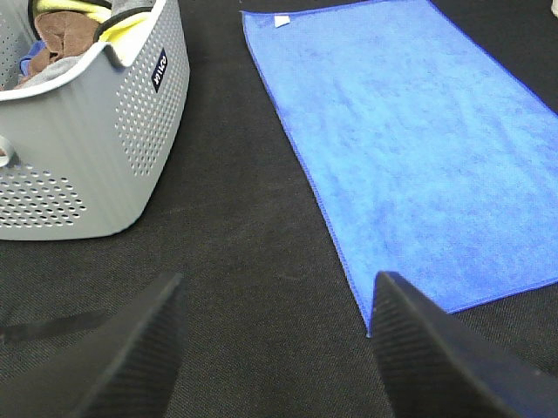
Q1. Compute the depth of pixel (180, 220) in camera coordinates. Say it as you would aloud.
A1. Eighteen inches

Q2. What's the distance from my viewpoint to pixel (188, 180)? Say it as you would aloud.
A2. Twenty inches

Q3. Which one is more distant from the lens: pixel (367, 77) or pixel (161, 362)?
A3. Pixel (367, 77)

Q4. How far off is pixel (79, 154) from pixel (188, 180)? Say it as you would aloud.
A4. Six inches

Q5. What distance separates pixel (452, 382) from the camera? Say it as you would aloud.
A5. Three inches

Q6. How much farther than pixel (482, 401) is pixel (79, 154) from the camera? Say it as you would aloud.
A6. Twelve inches

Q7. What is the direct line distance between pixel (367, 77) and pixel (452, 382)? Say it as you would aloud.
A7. Twenty-three inches

